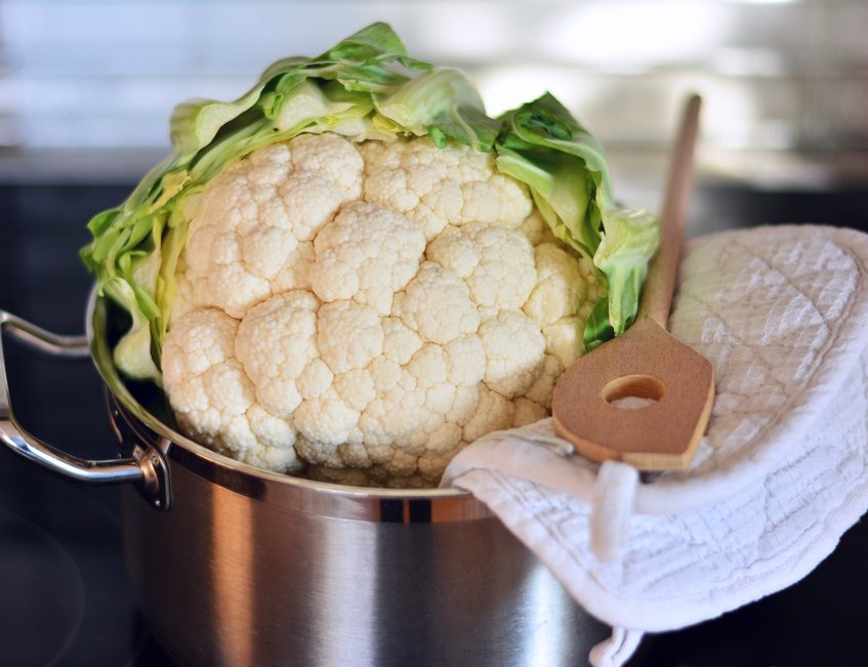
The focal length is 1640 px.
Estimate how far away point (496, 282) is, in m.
0.641
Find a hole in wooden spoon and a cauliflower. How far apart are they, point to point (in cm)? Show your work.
Hole in wooden spoon: at (633, 391), depth ≈ 59.2 cm
Cauliflower: at (368, 265), depth ≈ 62.8 cm
Offset in the image plane ≈ 10.8 cm
Depth offset = 62.8 − 59.2 = 3.6 cm
Total distance = √(offset in the image plane² + depth offset²) = √(10.8² + 3.6²) = 11.4 cm
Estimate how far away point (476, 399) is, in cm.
62.9
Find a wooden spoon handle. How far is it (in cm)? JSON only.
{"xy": [671, 220], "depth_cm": 71.5}
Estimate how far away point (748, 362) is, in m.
0.611
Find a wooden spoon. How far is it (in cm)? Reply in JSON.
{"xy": [644, 360], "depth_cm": 59.9}
